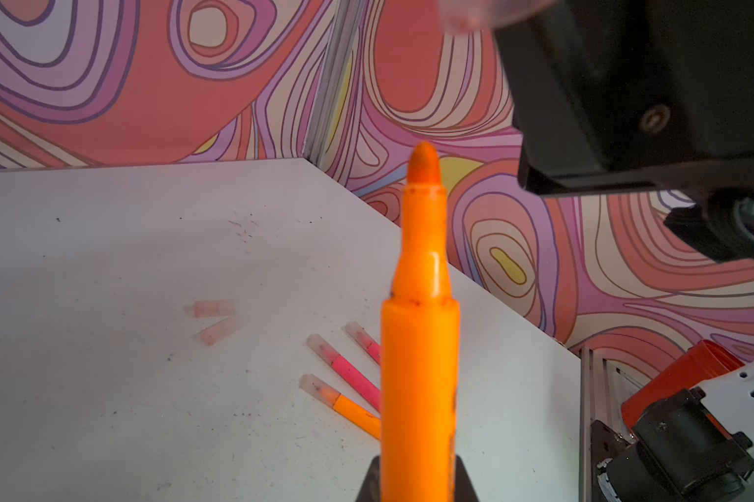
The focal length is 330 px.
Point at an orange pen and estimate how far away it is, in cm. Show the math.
Pixel: (420, 308)
Opposite edges: (381, 365), (457, 368)
Size in the image = sqrt((457 - 381)^2 + (368 - 365)^2) = 76 px
Real size ≈ 1.4 cm
Distance from the camera = focal length * real size / size in the image = 330 * 1.4 / 76 = 6.1 cm
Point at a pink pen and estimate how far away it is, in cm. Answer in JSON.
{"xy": [367, 390], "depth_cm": 34.5}
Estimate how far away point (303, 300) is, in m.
0.414
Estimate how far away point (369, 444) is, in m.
0.313
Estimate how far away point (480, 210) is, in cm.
67.4
